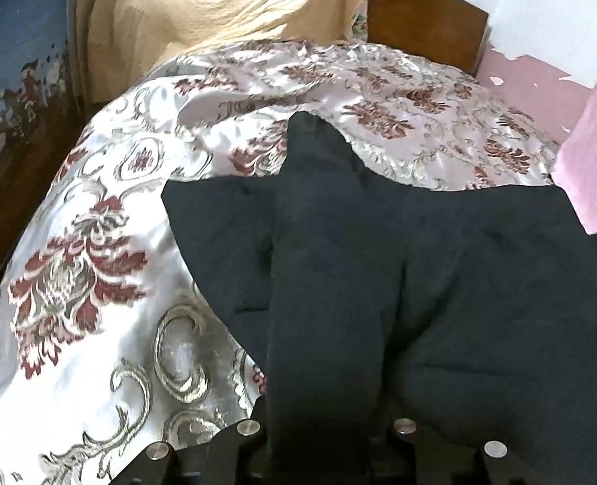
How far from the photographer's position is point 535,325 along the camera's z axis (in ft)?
0.37

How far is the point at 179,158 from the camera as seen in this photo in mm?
340

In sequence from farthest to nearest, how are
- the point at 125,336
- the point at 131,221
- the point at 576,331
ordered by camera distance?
the point at 131,221
the point at 125,336
the point at 576,331

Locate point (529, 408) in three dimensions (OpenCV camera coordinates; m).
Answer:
(0.107, 0.072, 0.092)

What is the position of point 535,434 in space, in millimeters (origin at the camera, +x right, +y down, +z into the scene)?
(111, 85, 86)

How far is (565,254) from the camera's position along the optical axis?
0.14 metres

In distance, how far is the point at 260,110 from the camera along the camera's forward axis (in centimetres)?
48.8

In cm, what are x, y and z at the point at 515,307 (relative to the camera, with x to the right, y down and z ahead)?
(11.0, 2.9, 12.1)

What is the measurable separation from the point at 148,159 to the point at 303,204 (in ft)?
0.90

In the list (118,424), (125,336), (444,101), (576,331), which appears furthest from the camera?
(444,101)

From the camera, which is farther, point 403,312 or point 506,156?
point 506,156

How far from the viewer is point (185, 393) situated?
0.552 feet

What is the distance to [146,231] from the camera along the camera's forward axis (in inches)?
9.93

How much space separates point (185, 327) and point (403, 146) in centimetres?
47.1

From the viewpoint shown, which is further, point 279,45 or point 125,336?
point 279,45

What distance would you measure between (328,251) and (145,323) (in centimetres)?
14.0

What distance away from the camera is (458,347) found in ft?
0.38

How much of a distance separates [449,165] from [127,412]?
0.57 m

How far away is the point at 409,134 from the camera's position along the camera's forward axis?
0.55m

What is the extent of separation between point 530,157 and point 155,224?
89.9 centimetres

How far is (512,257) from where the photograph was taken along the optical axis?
0.14 meters

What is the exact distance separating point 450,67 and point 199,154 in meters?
1.63

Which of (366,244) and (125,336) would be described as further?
(125,336)
